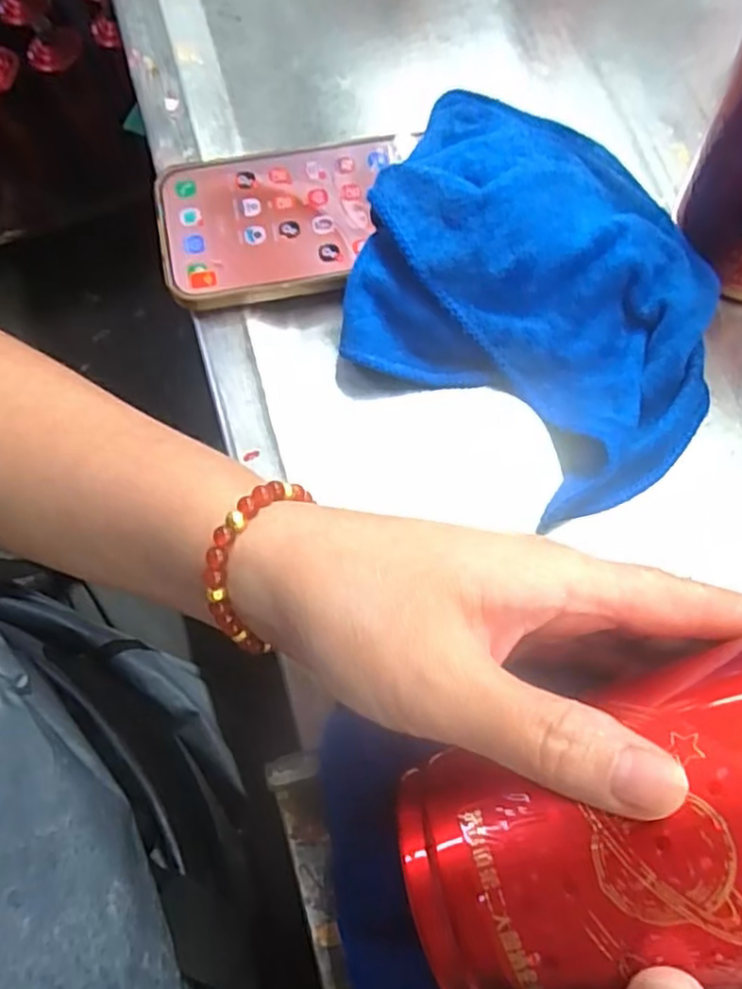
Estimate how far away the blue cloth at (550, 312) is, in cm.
28.5
